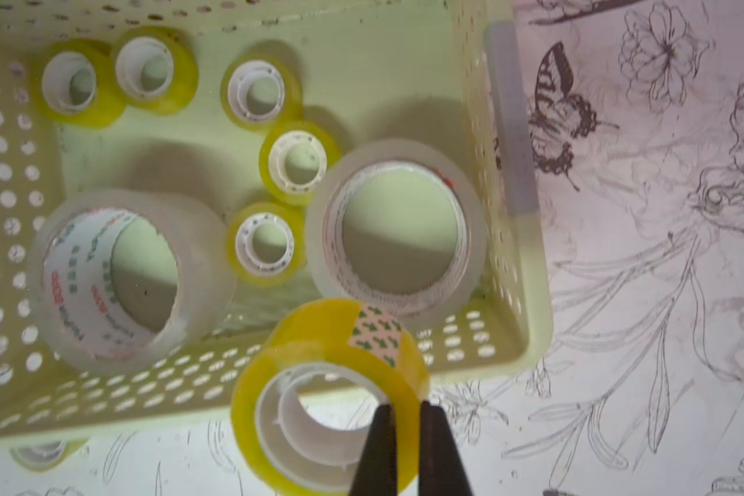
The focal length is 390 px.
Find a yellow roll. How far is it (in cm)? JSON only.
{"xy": [153, 63], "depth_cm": 25.9}
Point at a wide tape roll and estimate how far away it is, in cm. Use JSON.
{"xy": [87, 326], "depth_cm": 22.7}
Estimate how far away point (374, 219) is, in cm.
25.9
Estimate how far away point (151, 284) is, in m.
0.260
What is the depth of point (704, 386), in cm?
25.7
